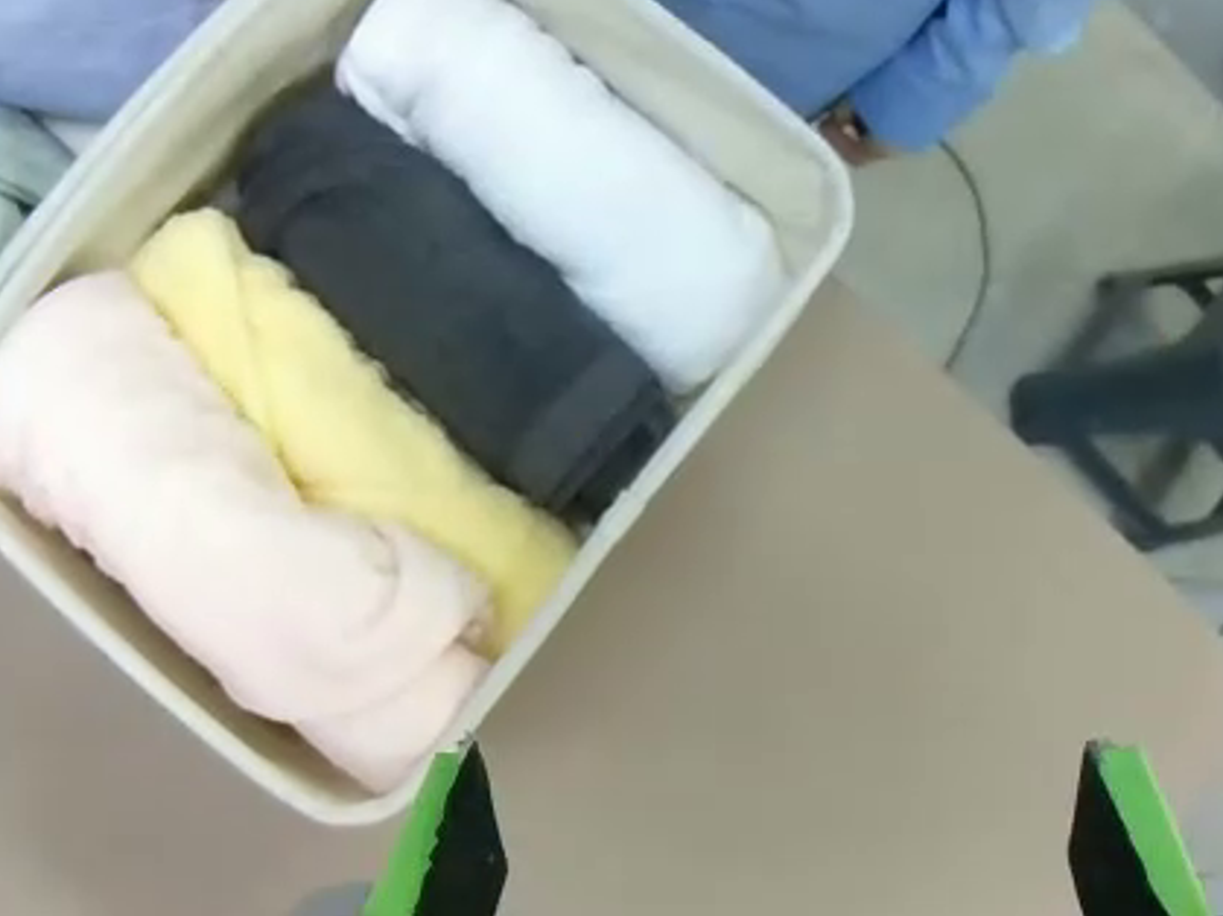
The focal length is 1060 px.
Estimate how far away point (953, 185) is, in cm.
153.0
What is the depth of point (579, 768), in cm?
46.0
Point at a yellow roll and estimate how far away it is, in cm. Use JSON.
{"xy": [351, 427], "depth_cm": 37.0}
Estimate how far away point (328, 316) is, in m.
0.376
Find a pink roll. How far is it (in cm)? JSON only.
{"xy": [208, 532], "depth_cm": 30.4}
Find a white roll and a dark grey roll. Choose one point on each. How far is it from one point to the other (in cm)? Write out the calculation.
White roll: at (558, 164), depth: about 38.8 cm
Dark grey roll: at (442, 307), depth: about 37.7 cm
Offset across the image: about 7.0 cm
Depth offset = 38.8 - 37.7 = 1.1 cm
Distance = sqrt(offset across the image^2 + depth offset^2) = sqrt(7.0^2 + 1.1^2) = 7.1 cm
